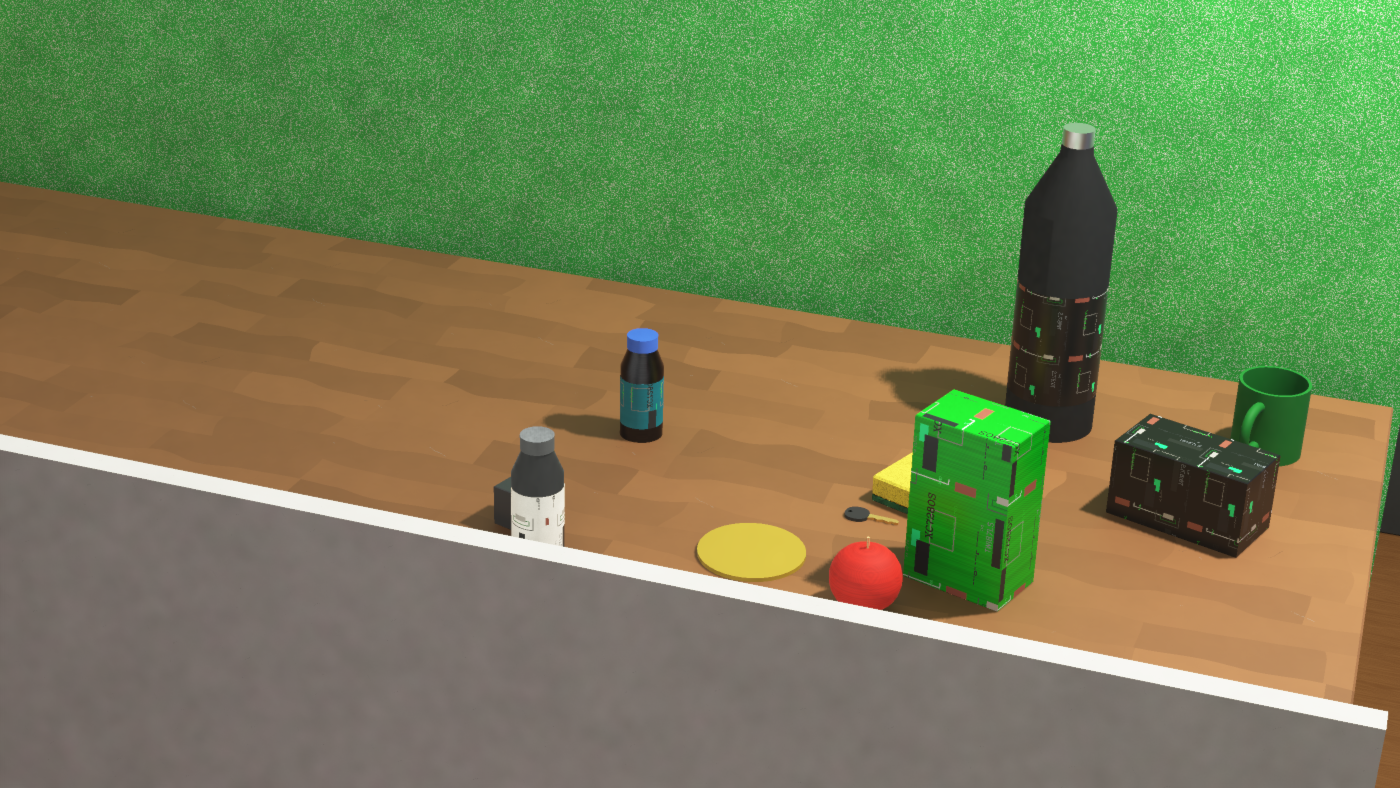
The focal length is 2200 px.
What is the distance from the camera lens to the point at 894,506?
6.672 ft

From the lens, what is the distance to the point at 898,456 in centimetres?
213.0

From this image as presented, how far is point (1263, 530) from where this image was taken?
2.01 m

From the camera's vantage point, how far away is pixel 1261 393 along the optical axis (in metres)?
2.10

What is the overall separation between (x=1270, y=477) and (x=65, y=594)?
3.450 ft

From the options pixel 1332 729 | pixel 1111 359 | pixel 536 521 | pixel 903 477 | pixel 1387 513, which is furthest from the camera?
pixel 1387 513

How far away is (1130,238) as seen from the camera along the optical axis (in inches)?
91.36

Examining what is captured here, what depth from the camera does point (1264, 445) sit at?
6.965ft

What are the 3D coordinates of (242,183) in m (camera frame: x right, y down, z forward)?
(-0.554, -0.255, 2.663)

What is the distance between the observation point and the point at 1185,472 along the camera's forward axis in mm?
1972

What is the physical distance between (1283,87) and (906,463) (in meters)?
0.56

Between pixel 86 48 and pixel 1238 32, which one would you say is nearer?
pixel 1238 32

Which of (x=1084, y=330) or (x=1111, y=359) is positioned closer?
(x=1084, y=330)

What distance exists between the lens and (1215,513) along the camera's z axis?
1.97 metres

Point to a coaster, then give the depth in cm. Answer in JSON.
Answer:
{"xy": [751, 552], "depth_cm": 195.1}

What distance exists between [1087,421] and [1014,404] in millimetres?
74

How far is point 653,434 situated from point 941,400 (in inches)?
14.31

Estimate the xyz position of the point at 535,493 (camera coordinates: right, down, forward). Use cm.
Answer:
(-14.1, 8.6, 188.8)
